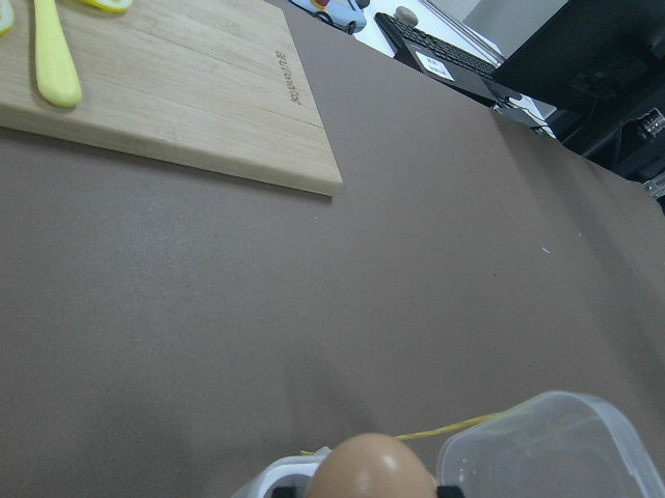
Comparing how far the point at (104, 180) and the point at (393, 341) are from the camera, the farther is the point at (393, 341).
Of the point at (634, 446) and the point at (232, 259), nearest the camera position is the point at (634, 446).
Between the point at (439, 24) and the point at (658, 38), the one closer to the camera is the point at (658, 38).
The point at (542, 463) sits 21.2 cm from the camera.
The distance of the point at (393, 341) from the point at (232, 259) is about 12.8 cm.
